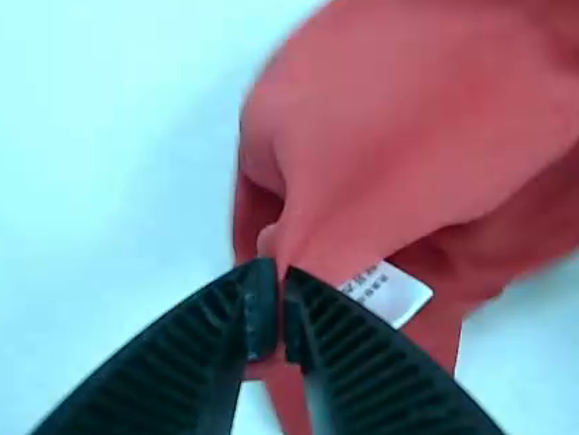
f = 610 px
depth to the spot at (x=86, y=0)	287 mm
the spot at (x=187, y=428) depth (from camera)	88 mm
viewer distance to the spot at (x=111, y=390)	94 mm
